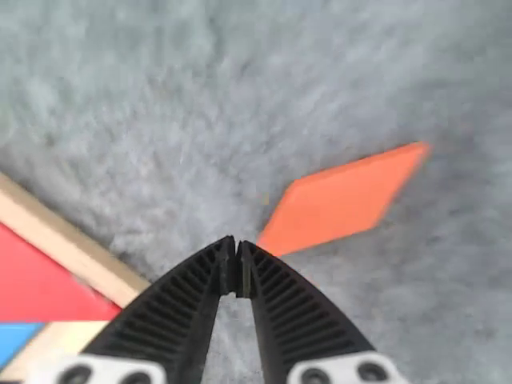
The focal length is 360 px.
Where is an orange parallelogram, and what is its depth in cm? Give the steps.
Pixel: (344, 201)
Edges: (333, 166), (354, 233)
Size in the image = sqrt((354 - 333)^2 + (233 - 166)^2) = 70 px
Physical size ≈ 2.9 cm
Depth = focal length * physical size / size in the image = 360 * 2.9 / 70 = 14.9 cm
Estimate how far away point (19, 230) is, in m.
0.13
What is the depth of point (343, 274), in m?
0.16
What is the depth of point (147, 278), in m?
0.15
